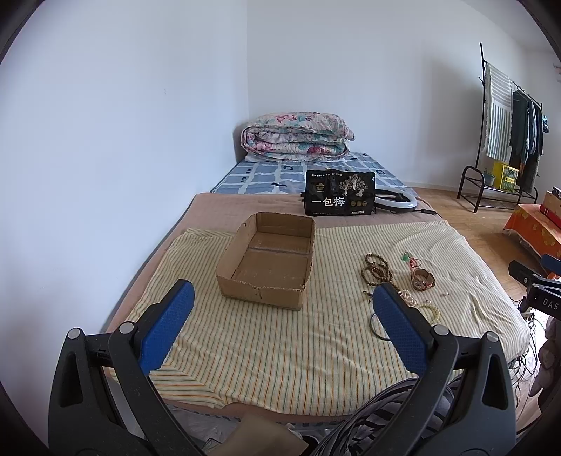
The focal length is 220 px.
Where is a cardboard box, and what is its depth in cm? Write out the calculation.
Pixel: (268, 260)
Endpoints: (225, 249), (311, 265)
Apparent span = √((311 − 225)² + (265 − 249)²) = 87 px
Real span ≈ 19.3 cm
Distance from the camera = focal length × real span ÷ apparent span = 220 × 19.3 ÷ 87 = 48.8 cm
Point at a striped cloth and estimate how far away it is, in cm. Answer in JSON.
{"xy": [281, 351], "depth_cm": 30.8}
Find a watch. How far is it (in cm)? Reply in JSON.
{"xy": [423, 279], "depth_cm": 42.5}
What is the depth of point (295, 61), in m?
1.445
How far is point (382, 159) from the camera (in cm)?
182.3
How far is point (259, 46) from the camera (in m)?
1.381
